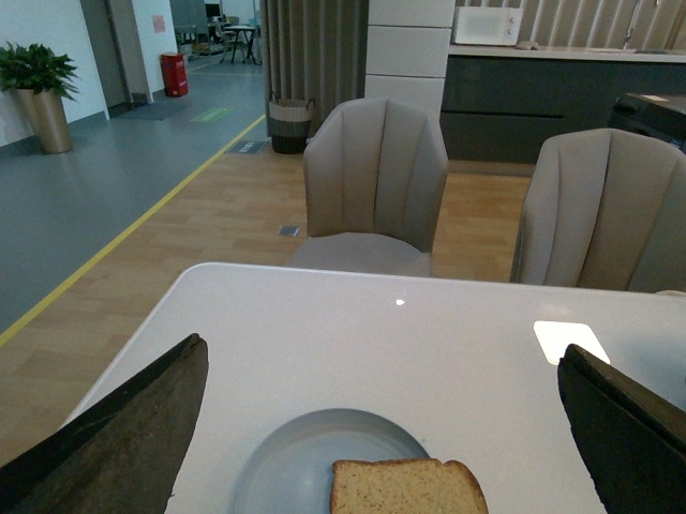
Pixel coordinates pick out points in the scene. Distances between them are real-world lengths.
Q1. How far are the point at (382, 376) and the point at (278, 451) from each other?
A1. 17.7 centimeters

Q2. Based on this photo, what's the distance between the point at (429, 387) and the spot at (295, 462)?
A2. 20.2 centimeters

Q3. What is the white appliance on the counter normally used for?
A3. It is a microwave, normally used for heating food.

Q4. The spot at (295, 462) nearer to the lens than the point at (382, 376)? Return a boolean.
A4. true

Q5. Say the depth of the point at (278, 451).
A5. 45.3 centimeters

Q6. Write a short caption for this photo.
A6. A slice of bread rests on a plate on a white table, with upholstered chairs and a kitchen area behind.

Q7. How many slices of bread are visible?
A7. There is one slice of bread visible.

